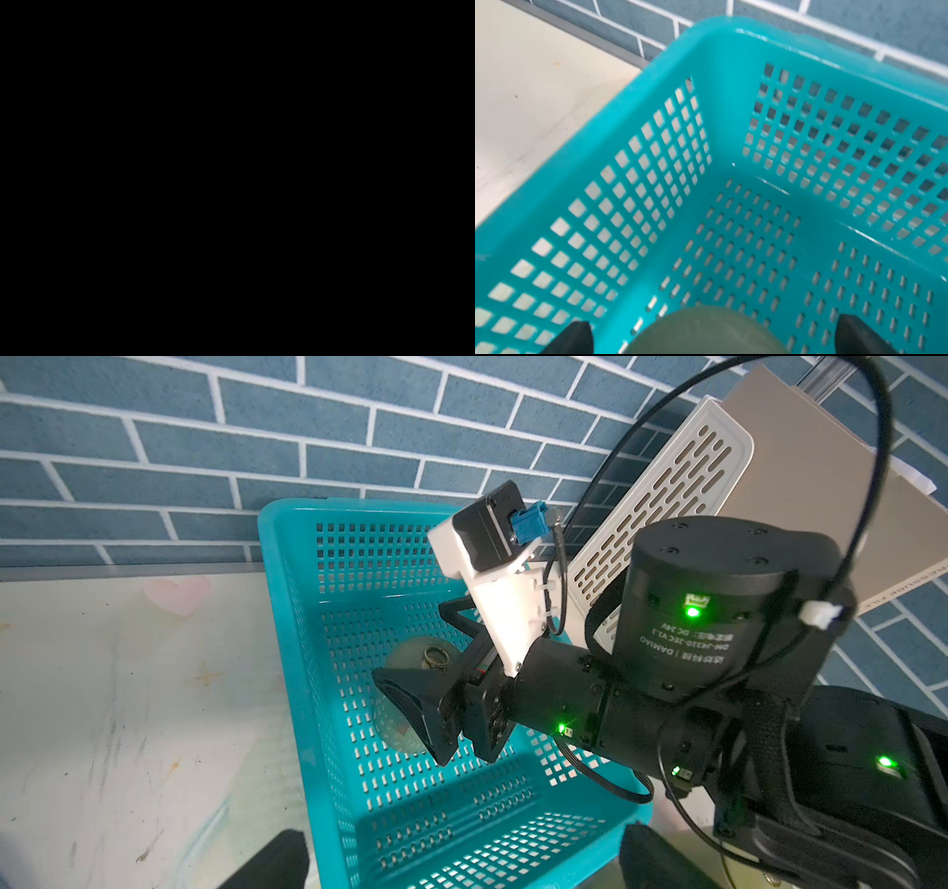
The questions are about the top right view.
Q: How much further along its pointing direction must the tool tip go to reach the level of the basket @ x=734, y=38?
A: 13.3cm
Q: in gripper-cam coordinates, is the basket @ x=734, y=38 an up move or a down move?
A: up
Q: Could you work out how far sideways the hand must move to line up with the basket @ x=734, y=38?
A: right 1.8cm
